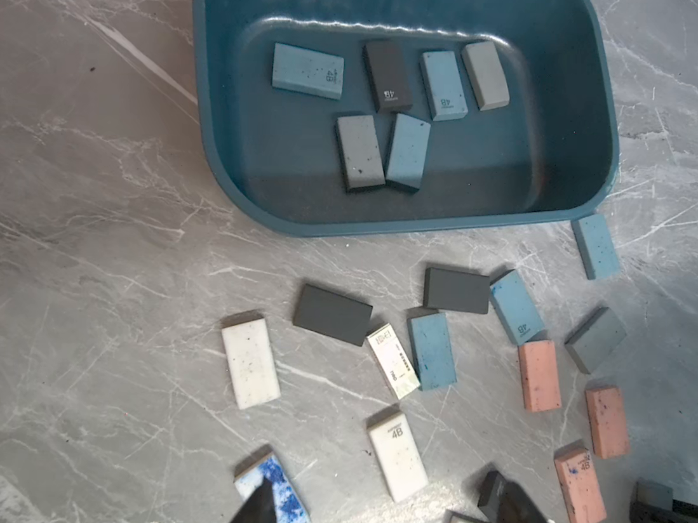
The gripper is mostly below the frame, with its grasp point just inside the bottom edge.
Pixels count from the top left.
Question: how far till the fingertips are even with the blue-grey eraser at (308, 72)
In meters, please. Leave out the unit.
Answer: 0.23

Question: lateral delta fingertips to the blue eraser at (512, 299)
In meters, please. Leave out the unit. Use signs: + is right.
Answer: 0.08

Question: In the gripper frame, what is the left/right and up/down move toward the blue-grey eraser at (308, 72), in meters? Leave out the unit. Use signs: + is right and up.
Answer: -0.05, 0.07

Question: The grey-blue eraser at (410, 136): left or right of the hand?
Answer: right

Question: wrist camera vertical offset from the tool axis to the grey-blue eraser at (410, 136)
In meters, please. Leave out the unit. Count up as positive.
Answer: 0.03

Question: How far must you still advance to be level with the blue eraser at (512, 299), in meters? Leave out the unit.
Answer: 0.19

